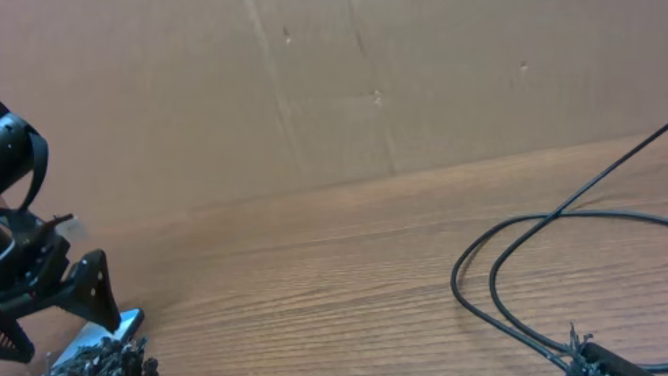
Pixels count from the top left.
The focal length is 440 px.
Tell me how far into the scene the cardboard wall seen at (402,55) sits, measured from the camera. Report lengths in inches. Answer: 22.3 in
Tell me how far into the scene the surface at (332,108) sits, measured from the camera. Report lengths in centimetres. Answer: 62.3 cm
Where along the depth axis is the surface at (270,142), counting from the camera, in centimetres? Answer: 67.5 cm
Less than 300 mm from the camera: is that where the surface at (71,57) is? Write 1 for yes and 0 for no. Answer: 0
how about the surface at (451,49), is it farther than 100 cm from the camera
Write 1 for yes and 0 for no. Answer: 0
